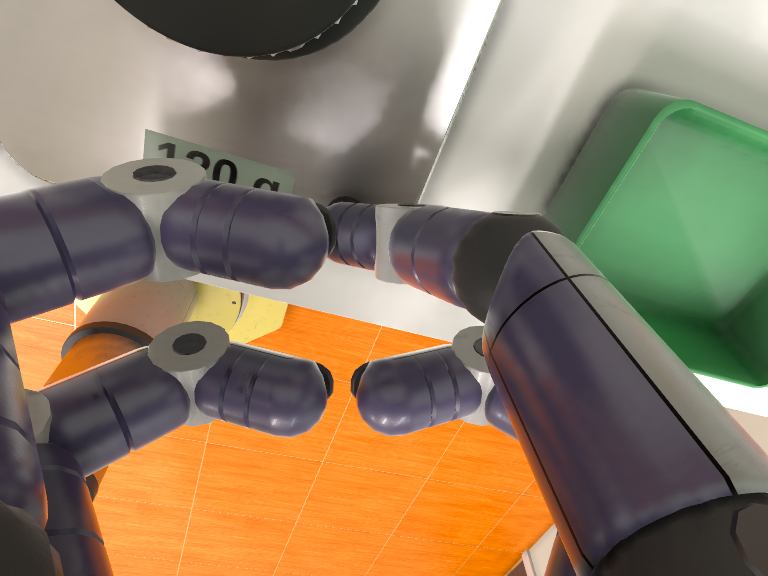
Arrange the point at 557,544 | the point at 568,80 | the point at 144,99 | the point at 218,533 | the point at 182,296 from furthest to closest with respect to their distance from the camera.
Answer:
the point at 218,533 → the point at 182,296 → the point at 568,80 → the point at 144,99 → the point at 557,544

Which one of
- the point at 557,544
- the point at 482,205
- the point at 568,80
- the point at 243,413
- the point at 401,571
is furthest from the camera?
the point at 401,571

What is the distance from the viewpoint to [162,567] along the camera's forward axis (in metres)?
1.983

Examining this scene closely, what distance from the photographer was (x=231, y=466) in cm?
163.6

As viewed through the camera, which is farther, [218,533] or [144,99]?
[218,533]

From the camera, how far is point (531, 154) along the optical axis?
0.222 meters

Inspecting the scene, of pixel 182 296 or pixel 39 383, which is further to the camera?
pixel 39 383

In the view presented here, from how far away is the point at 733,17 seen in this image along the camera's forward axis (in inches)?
7.66

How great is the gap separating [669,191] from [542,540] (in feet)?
7.027

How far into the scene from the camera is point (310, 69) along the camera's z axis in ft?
0.591

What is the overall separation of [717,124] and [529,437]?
0.579ft

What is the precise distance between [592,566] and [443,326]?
0.215 m

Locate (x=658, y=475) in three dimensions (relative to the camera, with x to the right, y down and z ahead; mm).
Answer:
(34, 23, 60)

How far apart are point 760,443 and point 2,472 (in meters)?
1.648

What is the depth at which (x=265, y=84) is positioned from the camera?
0.182 m

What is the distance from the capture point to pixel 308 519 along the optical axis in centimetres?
184.3

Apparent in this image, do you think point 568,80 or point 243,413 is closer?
point 243,413

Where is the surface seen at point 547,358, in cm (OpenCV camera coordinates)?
(2.8, 1.2, 8.2)

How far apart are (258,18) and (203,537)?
2154 mm

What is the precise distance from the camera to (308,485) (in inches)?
67.75

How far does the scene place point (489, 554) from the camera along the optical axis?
2070 millimetres

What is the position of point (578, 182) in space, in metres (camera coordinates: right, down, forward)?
(0.085, -0.046, 0.211)

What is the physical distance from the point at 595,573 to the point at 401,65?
16.9 cm
